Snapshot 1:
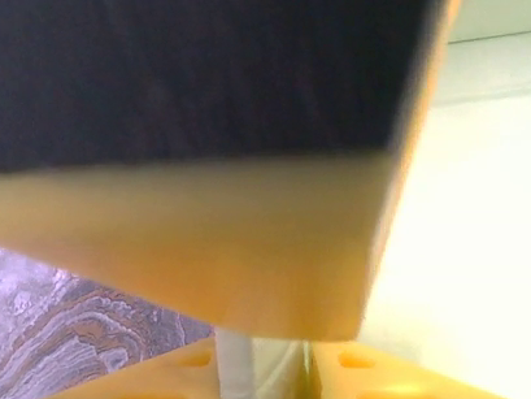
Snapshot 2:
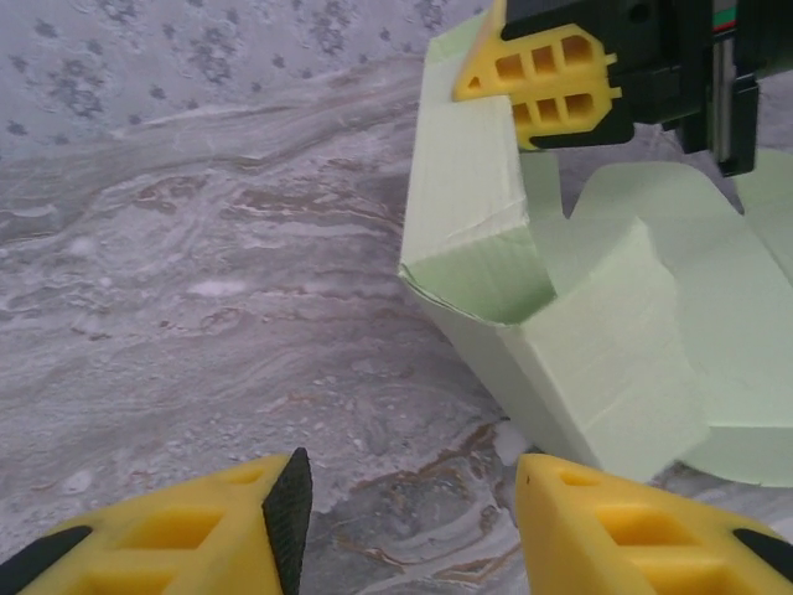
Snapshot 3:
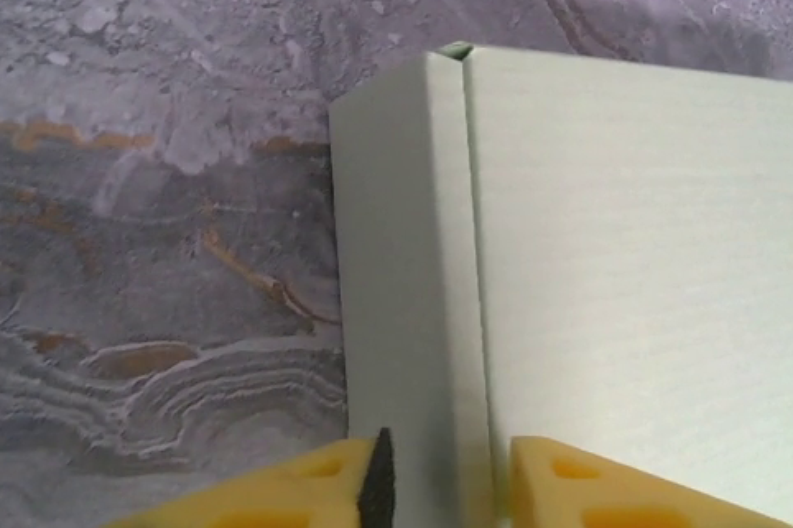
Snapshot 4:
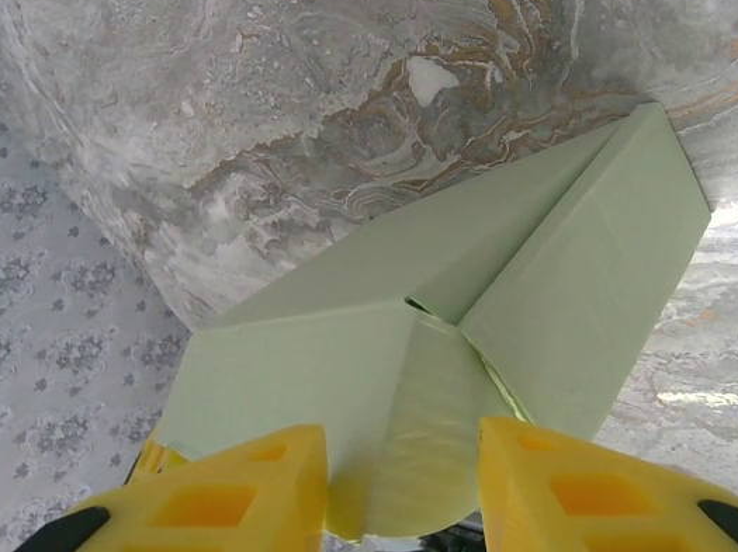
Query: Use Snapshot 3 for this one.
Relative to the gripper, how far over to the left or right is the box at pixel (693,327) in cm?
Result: right: 4.4
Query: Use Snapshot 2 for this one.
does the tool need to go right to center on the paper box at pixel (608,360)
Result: Yes.
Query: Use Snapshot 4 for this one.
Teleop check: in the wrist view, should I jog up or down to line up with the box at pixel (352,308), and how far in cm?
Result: up: 1.1
